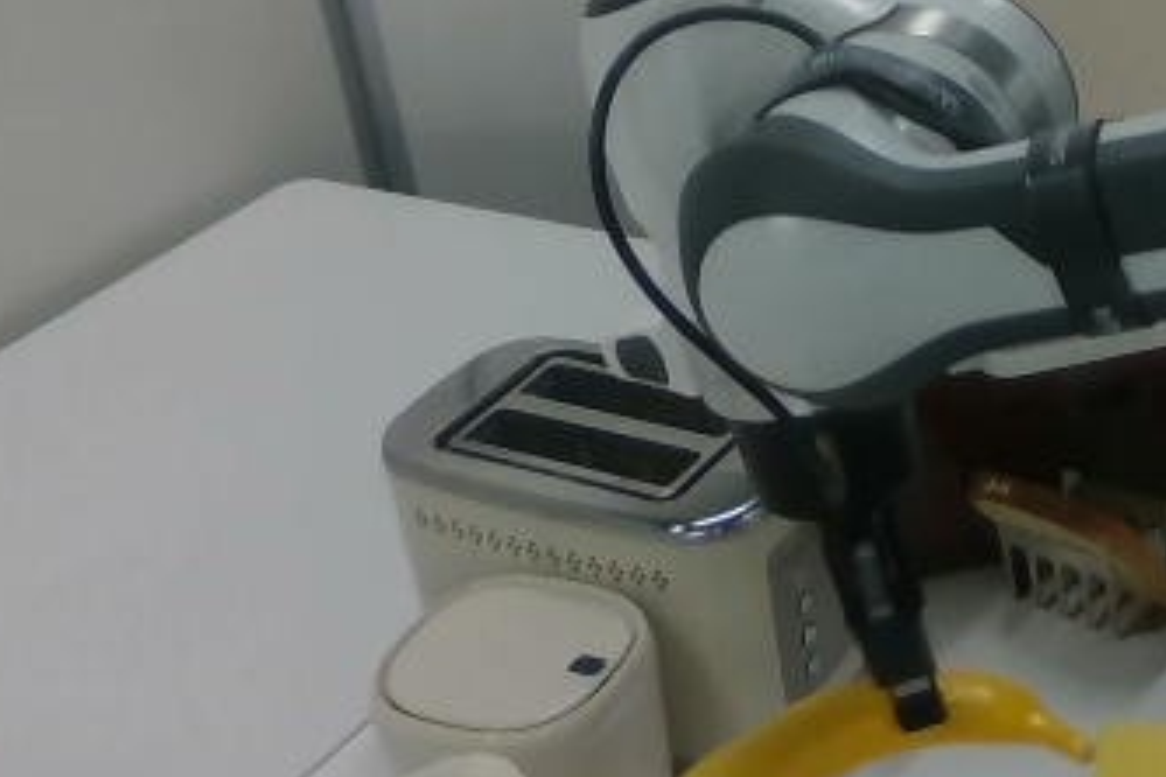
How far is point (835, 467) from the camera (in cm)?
85.4
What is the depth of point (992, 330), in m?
0.677
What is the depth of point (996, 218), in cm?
65.2
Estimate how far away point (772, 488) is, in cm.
87.0
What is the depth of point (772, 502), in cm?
87.5
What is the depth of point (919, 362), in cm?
69.3
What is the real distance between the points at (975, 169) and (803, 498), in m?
0.240
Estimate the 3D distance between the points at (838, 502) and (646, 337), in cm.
10.3
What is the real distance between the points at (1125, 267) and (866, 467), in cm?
23.3
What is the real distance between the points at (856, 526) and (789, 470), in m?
0.037
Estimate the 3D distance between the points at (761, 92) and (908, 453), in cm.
17.5
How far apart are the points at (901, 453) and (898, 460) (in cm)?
0.4
